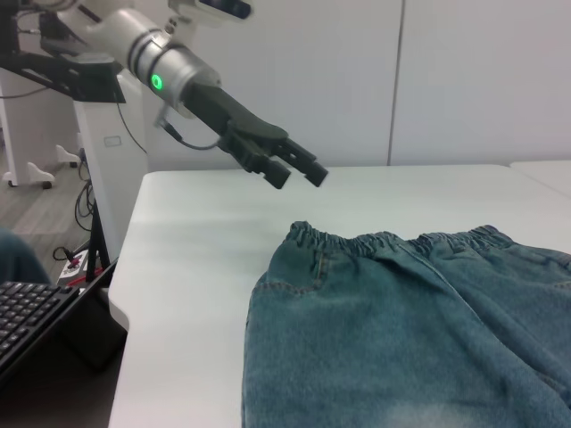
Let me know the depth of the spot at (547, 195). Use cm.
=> 75.2cm
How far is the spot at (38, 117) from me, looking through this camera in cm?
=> 270.8cm
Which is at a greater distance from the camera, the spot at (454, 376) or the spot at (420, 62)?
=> the spot at (420, 62)
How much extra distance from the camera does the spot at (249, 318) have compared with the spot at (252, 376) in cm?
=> 6.5cm
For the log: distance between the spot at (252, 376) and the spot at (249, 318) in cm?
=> 7.0cm
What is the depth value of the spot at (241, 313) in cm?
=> 45.6cm
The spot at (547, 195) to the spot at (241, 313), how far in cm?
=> 50.5cm
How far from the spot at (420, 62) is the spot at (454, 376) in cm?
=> 55.5cm
